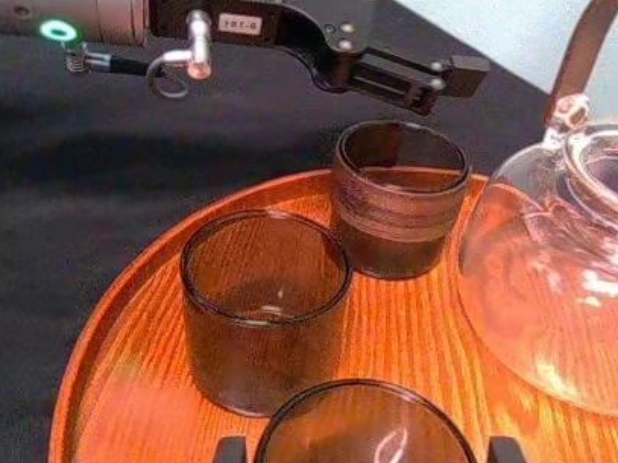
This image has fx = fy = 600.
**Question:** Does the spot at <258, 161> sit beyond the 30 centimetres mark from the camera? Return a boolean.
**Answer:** True

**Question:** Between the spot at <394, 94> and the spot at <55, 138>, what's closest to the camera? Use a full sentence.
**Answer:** Weighing the spot at <394, 94> against the spot at <55, 138> for camera distance, the nearer is the spot at <394, 94>.

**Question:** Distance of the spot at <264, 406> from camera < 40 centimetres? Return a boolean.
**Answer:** True

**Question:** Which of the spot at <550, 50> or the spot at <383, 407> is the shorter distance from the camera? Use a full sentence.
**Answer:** Between the spot at <550, 50> and the spot at <383, 407>, the one closer to the camera is the spot at <383, 407>.

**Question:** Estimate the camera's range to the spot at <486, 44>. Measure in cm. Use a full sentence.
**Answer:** The distance between the camera and the spot at <486, 44> comes out to 60 centimetres.

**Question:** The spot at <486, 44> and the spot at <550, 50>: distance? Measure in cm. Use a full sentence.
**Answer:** The spot at <486, 44> and the spot at <550, 50> are 8 centimetres apart.

